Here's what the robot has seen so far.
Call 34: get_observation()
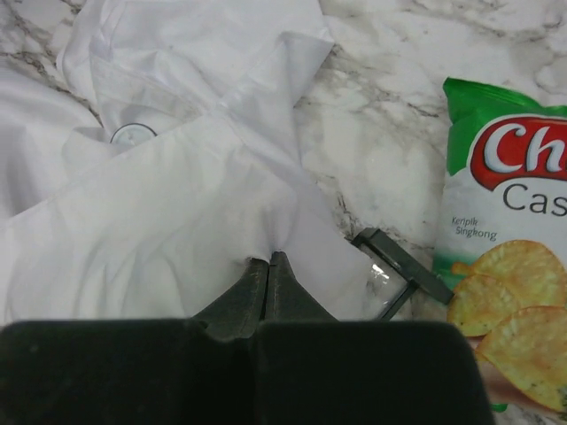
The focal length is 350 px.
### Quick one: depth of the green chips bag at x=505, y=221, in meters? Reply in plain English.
Depth: 0.237 m.

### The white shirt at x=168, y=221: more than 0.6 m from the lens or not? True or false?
false

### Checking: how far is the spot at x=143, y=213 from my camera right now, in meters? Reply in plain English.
0.263 m, roughly.

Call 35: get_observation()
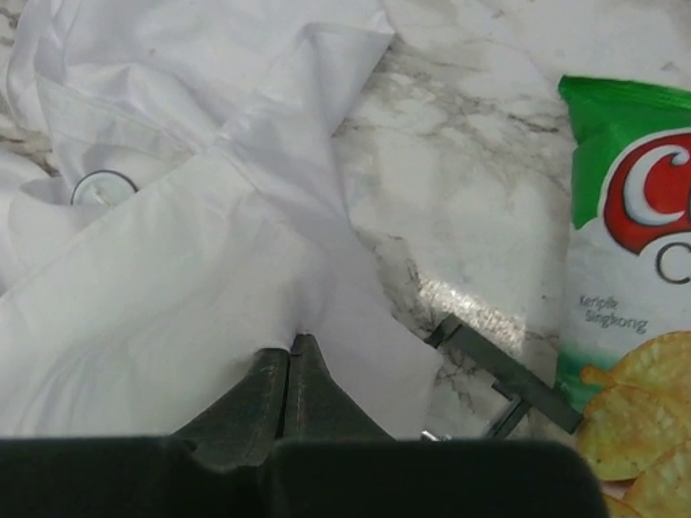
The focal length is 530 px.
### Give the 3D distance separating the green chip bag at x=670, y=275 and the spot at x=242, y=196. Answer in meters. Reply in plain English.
Estimated: 0.196 m.

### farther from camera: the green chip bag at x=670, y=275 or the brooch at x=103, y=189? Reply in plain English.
Looks like the brooch.

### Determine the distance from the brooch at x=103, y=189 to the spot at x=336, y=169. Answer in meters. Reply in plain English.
About 0.141 m apart.

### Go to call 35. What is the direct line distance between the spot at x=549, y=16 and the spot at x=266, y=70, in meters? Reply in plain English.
Roughly 0.176 m.

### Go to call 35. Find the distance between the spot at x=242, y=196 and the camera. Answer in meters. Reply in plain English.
Roughly 0.255 m.

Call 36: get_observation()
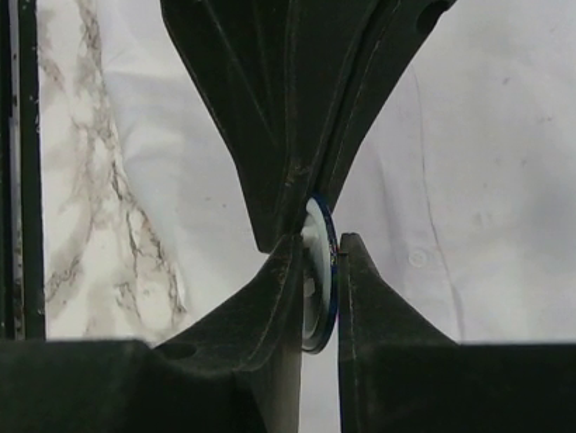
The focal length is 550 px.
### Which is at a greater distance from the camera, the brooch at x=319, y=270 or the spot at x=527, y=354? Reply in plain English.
It's the brooch at x=319, y=270.

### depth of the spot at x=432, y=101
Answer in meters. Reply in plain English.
It's 0.336 m away.

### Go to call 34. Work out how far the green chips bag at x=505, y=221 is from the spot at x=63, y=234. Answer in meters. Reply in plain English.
Best guess: 0.333 m.

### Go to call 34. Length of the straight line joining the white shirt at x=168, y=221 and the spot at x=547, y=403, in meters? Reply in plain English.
I'd say 0.281 m.

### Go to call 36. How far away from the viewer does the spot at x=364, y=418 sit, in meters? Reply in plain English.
Depth: 0.032 m.

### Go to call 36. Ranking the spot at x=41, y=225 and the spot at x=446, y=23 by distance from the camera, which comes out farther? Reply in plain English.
It's the spot at x=41, y=225.

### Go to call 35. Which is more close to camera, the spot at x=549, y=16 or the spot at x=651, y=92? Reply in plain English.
That would be the spot at x=651, y=92.

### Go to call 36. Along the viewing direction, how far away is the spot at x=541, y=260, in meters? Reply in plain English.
Close to 0.305 m.

